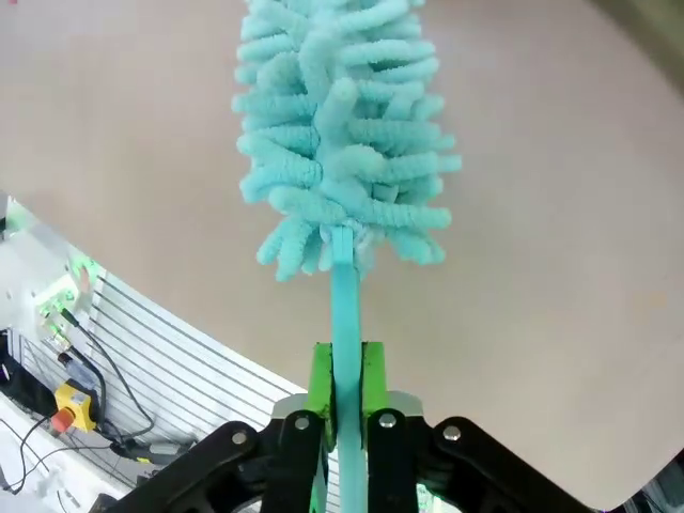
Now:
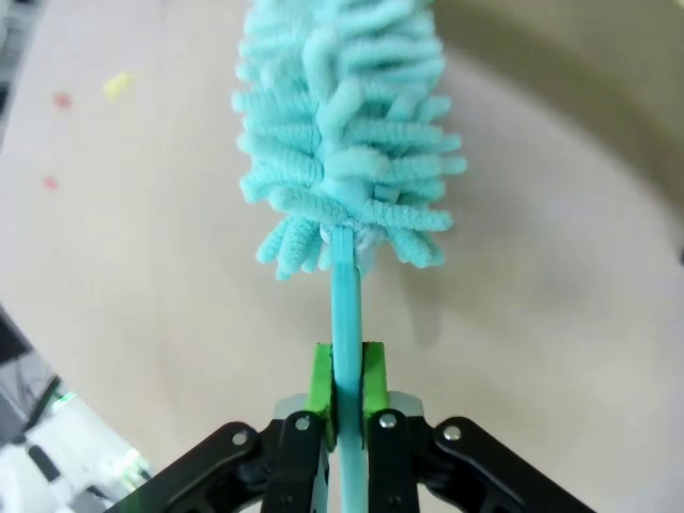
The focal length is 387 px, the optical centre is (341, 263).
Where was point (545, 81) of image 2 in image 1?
out of view
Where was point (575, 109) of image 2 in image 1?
out of view
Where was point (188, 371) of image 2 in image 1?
[97, 99]
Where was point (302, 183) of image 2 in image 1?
moved
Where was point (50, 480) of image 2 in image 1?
out of view
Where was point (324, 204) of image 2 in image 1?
moved
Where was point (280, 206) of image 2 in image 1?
moved
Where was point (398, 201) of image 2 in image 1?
moved
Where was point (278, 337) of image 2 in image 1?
[168, 39]
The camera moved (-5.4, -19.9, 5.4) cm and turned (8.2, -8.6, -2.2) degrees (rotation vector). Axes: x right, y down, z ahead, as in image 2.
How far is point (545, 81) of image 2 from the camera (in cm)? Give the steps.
Match in image 1: out of view, so can't triangulate
Estimated depth ≈ 17.4 cm
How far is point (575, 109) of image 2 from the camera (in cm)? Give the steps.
Match in image 1: out of view, so can't triangulate
Estimated depth ≈ 17.3 cm
